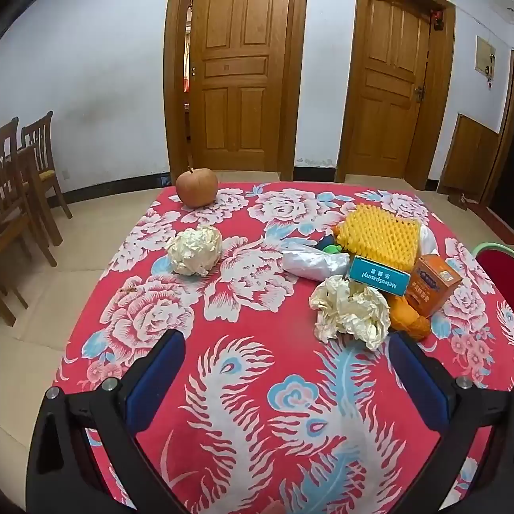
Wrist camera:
Question: What width must the gripper clear to close on the teal box near column 367, row 272?
Answer: 19 mm

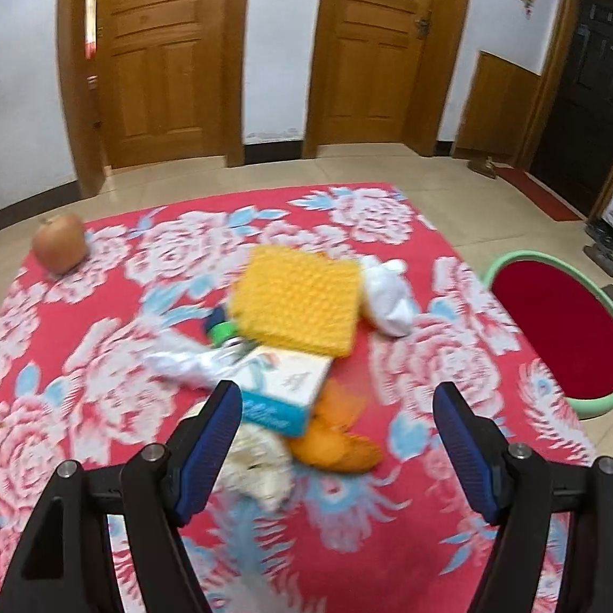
Question: What width must the gripper clear to close on the yellow bumpy sponge near column 292, row 299?
Answer: 91 mm

